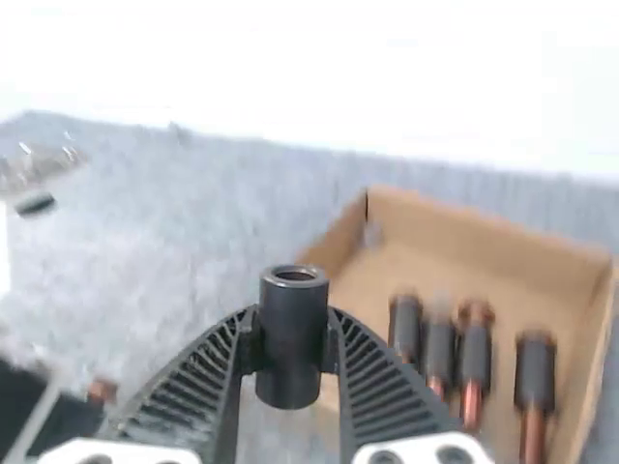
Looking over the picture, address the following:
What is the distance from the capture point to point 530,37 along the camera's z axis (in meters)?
0.337

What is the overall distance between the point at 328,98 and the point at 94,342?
300 mm

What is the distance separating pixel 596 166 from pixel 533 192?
0.194ft

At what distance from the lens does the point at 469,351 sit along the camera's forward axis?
238mm

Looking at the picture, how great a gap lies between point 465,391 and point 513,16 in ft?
0.914

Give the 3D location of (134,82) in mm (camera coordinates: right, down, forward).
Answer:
(-221, -180, 525)

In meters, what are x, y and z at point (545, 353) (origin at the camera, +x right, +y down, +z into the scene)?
(0.121, 0.064, 0.233)

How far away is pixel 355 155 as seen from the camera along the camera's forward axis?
455 millimetres

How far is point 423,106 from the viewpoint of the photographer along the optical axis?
0.404 metres

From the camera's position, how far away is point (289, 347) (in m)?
0.112

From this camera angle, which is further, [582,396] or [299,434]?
[299,434]

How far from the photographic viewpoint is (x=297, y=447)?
0.720 ft

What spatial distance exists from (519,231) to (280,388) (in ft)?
0.682

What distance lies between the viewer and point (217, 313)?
296 millimetres

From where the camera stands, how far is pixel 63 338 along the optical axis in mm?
291

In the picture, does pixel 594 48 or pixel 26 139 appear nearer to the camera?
pixel 594 48

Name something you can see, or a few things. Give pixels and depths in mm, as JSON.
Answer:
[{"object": "black sleeve", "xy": [291, 333], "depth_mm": 112}, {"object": "box", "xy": [580, 291], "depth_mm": 261}]
